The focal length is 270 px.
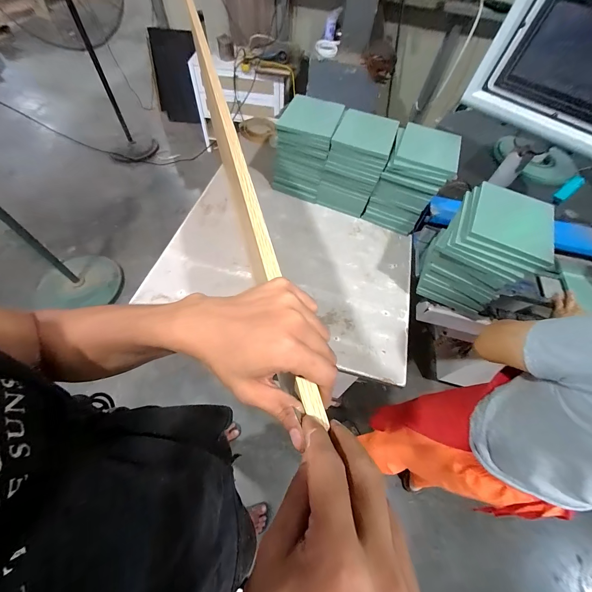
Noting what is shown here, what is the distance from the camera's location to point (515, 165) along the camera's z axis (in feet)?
2.66

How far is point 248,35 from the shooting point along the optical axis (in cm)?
194.0

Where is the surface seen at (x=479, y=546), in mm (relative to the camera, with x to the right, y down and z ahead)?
(778, 1060, 1148)

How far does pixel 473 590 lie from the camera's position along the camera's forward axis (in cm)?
106.5

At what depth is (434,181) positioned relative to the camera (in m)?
0.70

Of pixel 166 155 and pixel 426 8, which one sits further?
pixel 166 155

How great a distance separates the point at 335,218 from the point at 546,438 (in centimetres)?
71.2

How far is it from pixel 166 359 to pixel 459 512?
4.796ft

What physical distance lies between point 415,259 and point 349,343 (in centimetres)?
38.6

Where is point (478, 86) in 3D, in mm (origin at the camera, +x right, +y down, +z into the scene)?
(478, -548, 711)

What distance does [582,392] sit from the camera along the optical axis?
357 millimetres

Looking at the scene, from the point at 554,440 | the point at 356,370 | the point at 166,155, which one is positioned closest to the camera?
the point at 554,440

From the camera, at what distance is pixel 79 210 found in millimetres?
1966

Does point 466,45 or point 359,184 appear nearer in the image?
point 359,184

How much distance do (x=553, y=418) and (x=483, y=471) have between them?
0.25 metres

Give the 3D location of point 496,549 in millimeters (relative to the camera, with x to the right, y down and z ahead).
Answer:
(831, 1052, 1126)

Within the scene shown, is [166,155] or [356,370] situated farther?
[166,155]

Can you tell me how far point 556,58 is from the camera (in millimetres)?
616

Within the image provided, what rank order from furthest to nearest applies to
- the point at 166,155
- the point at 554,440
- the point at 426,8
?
the point at 166,155 > the point at 426,8 > the point at 554,440

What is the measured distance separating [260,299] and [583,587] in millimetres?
1817

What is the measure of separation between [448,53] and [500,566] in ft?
9.28

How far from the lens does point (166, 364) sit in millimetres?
1317

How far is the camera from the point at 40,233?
5.818 ft
